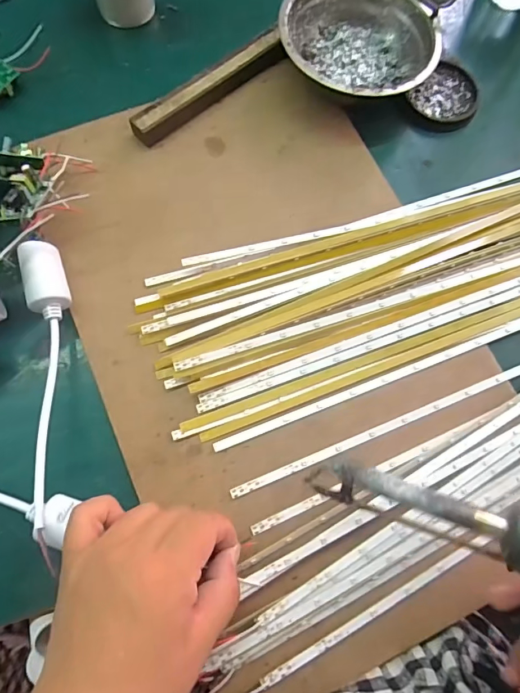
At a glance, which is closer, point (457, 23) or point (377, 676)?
point (377, 676)

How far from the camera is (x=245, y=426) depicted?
29.8cm

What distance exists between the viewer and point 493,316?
0.32 meters

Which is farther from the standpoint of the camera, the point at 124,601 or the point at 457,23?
the point at 457,23

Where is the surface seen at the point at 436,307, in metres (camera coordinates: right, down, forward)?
(0.128, -0.028, 0.321)

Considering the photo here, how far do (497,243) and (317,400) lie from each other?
184 mm

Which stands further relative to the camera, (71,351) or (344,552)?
(71,351)

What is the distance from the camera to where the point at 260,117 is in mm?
364

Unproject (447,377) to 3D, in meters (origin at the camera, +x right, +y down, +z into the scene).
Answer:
(0.134, 0.022, 0.315)

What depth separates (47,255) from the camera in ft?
1.00

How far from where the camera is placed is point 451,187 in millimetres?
349

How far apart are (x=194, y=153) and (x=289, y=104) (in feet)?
0.30

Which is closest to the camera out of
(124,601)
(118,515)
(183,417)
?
(124,601)

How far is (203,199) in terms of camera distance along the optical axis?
1.124ft

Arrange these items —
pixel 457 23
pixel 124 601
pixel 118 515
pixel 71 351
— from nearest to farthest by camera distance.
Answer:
pixel 124 601 → pixel 118 515 → pixel 71 351 → pixel 457 23

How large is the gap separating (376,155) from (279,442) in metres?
0.25

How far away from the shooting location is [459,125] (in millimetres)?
372

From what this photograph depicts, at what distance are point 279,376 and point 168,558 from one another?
0.14 m

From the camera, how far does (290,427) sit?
0.30 metres

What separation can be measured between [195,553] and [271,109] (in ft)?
1.10

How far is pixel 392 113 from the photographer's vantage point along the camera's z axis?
37.4 centimetres

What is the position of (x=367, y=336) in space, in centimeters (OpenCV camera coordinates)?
(7.7, -0.7, 31.4)

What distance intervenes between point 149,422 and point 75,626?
0.12 m
